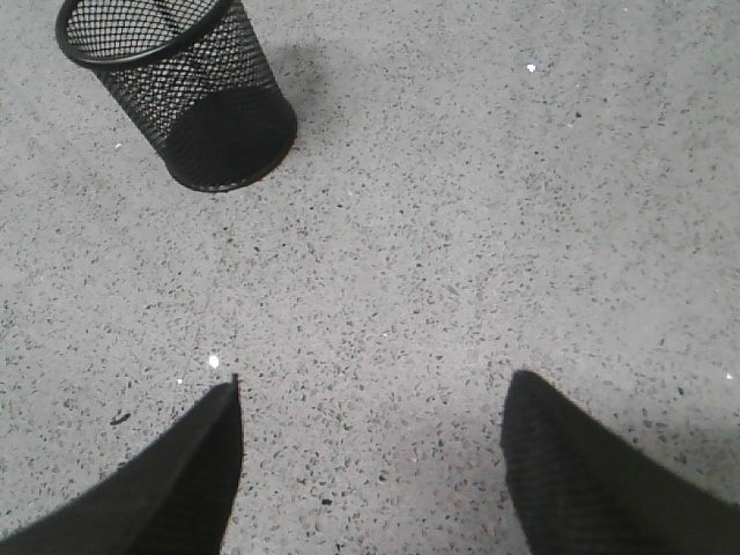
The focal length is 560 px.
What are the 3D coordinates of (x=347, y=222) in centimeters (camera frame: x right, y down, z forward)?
(-1.4, -2.2, 29.4)

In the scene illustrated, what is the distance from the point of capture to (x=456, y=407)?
9.28 inches

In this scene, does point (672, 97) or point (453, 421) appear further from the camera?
point (672, 97)

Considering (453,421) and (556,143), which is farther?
(556,143)

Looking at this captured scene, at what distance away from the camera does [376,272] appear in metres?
0.28

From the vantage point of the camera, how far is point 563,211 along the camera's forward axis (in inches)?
10.74

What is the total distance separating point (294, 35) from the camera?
14.97 inches

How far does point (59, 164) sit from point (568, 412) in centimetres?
36.1

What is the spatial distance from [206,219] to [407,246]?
0.378ft

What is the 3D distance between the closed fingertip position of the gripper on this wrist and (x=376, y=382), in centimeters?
13.2

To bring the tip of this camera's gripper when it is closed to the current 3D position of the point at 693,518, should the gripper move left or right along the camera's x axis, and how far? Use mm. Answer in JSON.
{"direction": "right", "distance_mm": 35}

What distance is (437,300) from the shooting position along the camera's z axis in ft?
0.86

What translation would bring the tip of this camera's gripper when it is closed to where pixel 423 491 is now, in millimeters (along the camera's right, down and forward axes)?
(19, 56, 105)

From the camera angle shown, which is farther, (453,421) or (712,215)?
(712,215)

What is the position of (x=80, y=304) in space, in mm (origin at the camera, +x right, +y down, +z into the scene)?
(-154, 21, 300)

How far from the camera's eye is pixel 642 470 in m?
0.08

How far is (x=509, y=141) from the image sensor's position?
0.30 m

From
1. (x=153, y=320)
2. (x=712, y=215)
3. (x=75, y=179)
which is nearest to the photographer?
(x=712, y=215)

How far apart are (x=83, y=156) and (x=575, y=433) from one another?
357mm

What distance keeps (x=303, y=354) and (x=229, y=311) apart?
4.7cm

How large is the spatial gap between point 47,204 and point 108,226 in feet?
0.16

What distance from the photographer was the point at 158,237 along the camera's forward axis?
12.31 inches

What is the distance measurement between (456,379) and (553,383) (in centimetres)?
3.9

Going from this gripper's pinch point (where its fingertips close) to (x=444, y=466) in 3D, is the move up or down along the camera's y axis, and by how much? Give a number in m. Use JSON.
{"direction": "down", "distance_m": 0.048}

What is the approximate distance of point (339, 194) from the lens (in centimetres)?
30.5

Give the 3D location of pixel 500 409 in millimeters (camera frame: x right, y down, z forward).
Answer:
(51, 59, 232)

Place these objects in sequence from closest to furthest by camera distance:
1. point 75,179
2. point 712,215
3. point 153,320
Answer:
point 712,215, point 153,320, point 75,179
